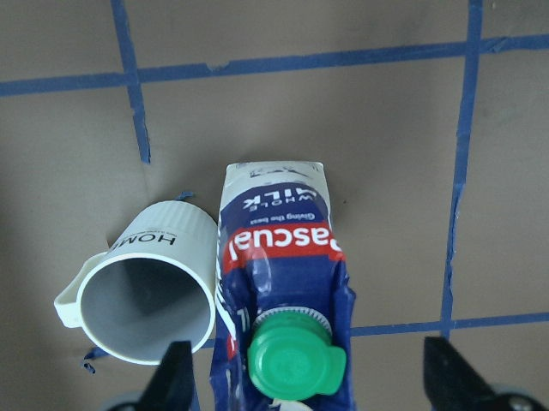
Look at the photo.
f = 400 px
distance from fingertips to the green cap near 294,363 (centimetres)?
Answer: 2.4cm
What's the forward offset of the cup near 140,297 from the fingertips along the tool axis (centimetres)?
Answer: 14.1cm
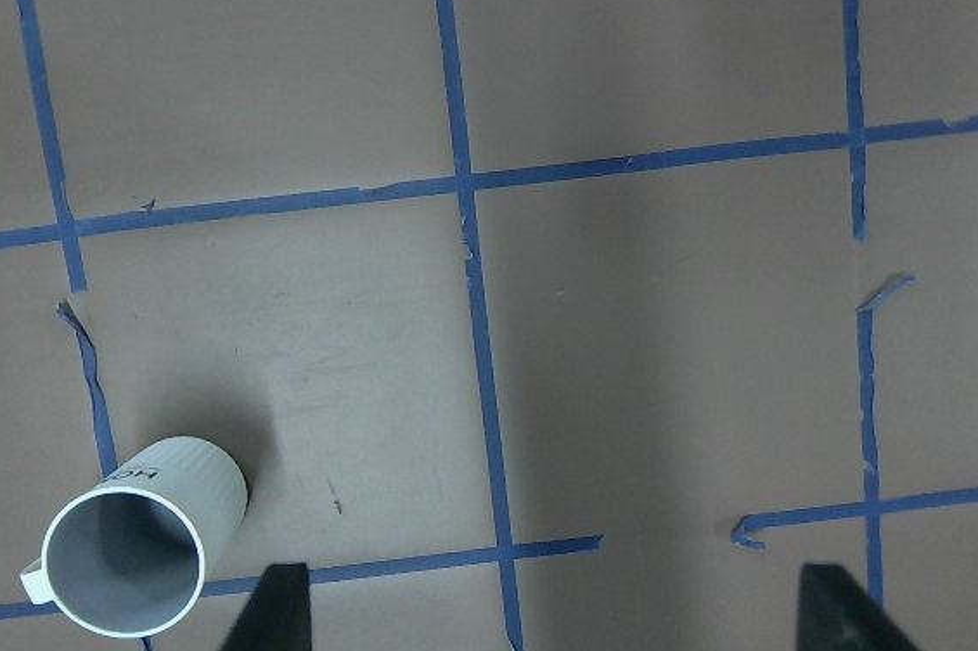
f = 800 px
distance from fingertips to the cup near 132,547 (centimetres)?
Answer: 40.0cm
